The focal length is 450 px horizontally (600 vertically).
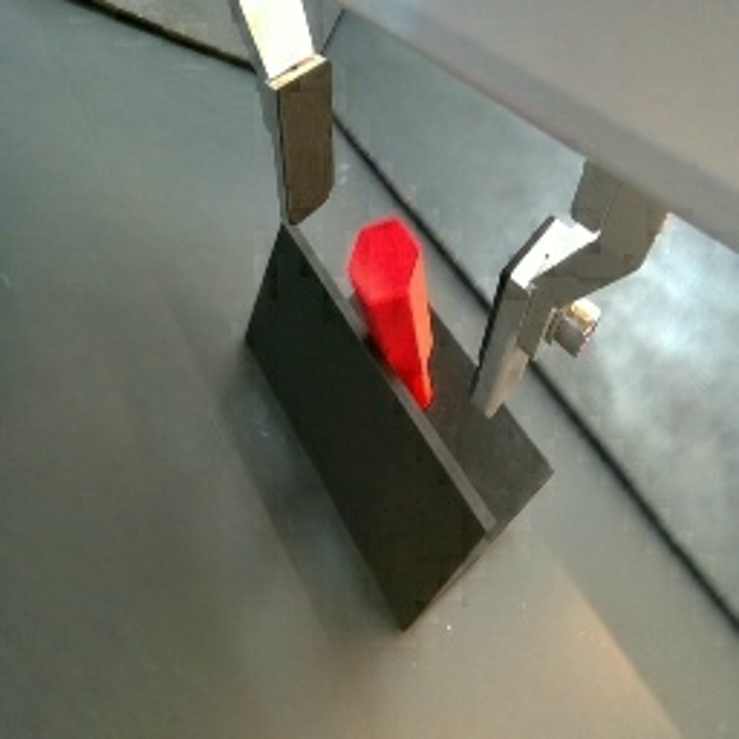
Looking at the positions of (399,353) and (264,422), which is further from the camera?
(264,422)

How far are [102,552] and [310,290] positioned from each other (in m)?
0.096

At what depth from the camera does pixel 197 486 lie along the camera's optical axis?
0.154 meters

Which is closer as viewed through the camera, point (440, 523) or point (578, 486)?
point (440, 523)

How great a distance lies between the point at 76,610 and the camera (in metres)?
0.115

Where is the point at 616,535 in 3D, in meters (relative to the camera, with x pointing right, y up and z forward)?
(0.158, -0.075, 0.277)

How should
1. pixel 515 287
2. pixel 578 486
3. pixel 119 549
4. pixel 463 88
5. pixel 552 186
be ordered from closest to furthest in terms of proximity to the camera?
pixel 515 287 < pixel 119 549 < pixel 578 486 < pixel 552 186 < pixel 463 88

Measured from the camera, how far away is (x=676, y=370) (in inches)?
13.09

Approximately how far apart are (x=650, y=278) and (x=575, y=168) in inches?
3.93

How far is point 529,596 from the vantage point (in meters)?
0.205

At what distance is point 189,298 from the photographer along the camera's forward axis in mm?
206

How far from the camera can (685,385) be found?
328 mm

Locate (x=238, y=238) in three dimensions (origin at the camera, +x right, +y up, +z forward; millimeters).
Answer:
(-70, 57, 256)

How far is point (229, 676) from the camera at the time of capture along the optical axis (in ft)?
0.408

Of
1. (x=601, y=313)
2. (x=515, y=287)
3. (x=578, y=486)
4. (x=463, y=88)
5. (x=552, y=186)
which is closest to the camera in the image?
(x=515, y=287)

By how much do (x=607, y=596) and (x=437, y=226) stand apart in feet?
0.865

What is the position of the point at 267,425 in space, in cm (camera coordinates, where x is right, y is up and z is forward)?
(-3.8, -1.6, 18.5)

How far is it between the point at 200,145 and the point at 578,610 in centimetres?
30.2

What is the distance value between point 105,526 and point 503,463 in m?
0.159

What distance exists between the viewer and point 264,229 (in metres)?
0.276

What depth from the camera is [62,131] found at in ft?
0.758

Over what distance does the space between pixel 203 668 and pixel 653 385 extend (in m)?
0.338
